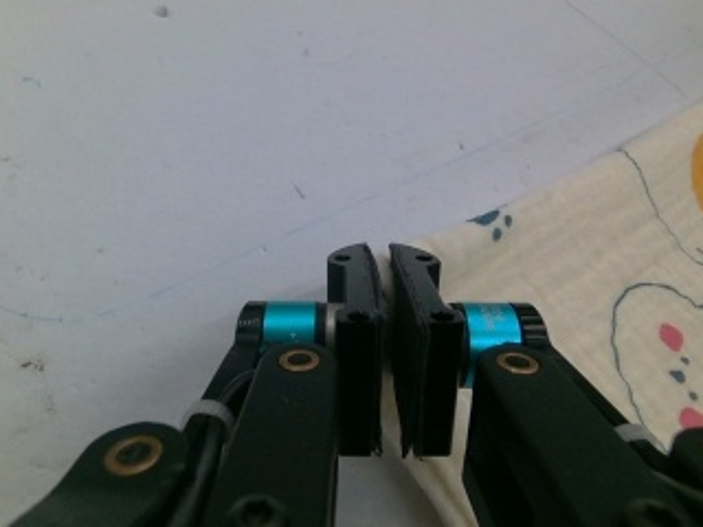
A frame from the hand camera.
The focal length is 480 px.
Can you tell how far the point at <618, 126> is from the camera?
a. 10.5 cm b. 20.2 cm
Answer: b. 20.2 cm
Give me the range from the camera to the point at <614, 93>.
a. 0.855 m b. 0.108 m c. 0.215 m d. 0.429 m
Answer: c. 0.215 m
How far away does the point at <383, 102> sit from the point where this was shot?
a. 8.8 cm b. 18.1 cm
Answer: b. 18.1 cm
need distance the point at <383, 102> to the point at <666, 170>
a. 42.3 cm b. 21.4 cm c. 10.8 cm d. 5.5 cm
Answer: c. 10.8 cm
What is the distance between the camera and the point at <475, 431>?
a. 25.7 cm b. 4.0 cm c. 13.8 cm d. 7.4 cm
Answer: d. 7.4 cm
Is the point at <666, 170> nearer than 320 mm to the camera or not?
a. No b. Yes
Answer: b. Yes
